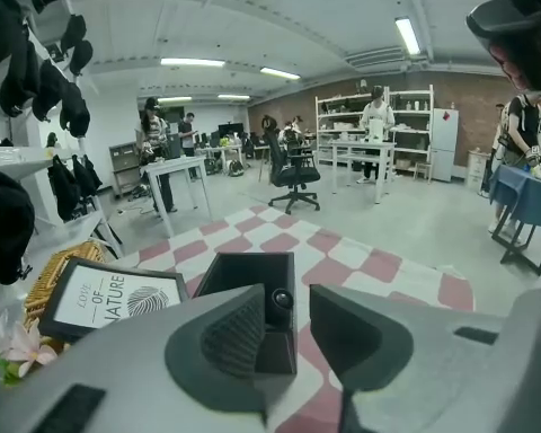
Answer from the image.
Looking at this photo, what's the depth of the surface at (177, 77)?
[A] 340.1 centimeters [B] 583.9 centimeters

A

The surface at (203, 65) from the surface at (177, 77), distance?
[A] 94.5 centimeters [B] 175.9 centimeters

A

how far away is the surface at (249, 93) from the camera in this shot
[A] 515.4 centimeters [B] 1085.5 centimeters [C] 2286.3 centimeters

A

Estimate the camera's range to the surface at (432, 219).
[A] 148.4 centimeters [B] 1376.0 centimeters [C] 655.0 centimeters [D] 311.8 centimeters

A

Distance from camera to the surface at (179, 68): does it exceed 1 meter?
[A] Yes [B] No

A

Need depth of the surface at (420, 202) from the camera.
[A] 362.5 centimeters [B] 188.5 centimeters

B

